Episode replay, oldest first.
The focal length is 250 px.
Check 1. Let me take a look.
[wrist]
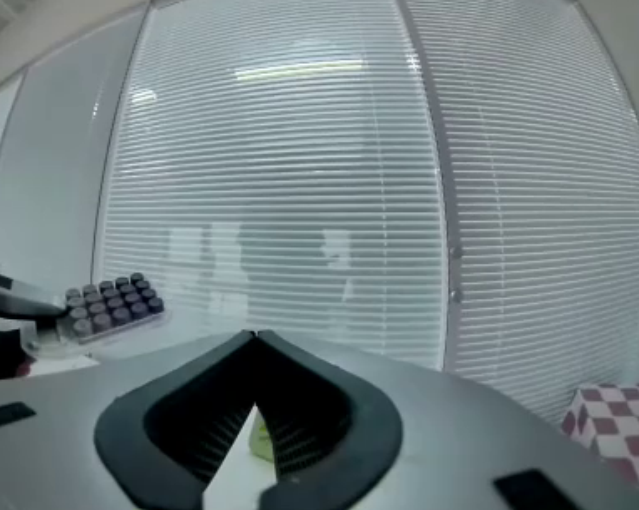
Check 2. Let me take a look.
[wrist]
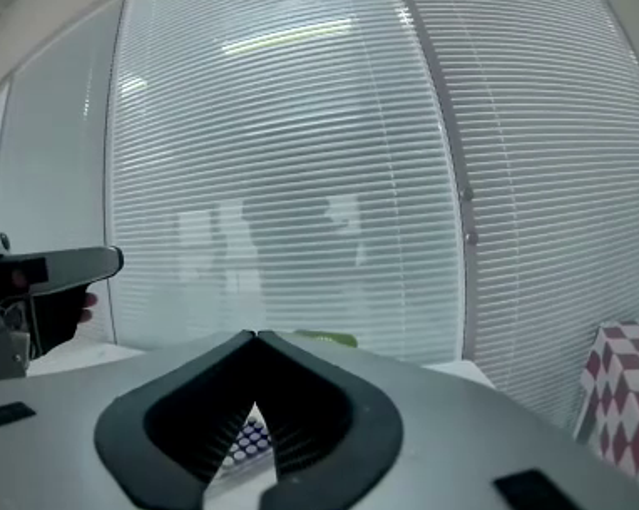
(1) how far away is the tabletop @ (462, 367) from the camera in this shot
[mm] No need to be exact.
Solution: 623
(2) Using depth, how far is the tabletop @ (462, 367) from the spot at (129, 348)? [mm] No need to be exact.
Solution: 956
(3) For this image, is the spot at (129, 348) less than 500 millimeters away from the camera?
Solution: no
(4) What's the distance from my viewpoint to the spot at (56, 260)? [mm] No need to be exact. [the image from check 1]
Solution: 621
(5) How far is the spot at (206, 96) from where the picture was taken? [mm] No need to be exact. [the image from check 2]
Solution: 557
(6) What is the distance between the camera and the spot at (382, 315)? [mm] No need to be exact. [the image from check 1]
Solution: 616
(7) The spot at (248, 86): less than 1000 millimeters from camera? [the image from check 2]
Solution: yes
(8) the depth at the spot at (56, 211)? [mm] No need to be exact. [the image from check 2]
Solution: 622
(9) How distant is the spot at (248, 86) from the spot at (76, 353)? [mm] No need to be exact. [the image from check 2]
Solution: 996
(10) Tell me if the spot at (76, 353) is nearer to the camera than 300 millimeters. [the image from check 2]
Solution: no
